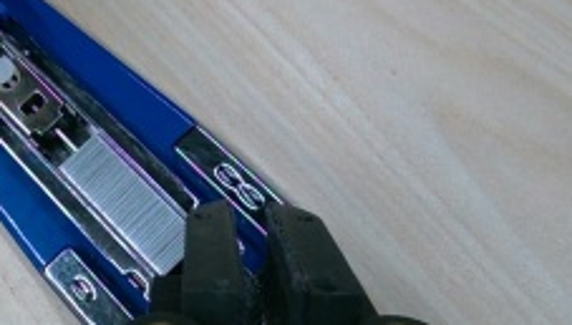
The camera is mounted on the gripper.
Locate a staple strip and estimate the distance from the camera (centimetres). Answer in JSON.
=> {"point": [124, 200], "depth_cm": 12}
